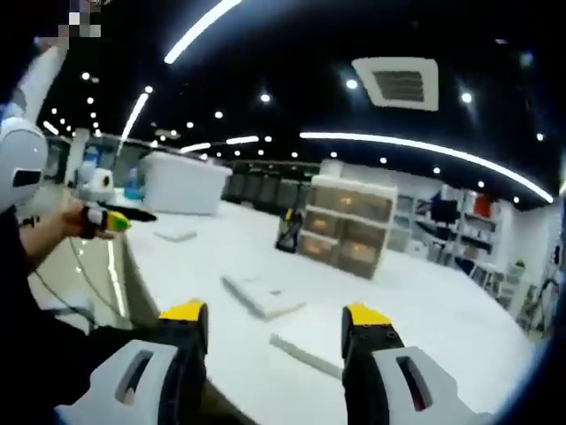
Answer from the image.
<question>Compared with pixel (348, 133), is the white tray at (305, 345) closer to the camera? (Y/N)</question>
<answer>Y</answer>
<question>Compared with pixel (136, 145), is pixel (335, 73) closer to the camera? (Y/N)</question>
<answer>Y</answer>
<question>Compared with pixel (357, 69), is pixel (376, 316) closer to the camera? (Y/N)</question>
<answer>Y</answer>
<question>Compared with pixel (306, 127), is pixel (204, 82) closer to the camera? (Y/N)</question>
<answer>Y</answer>
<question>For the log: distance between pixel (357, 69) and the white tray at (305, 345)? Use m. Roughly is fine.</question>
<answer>2.3 m</answer>
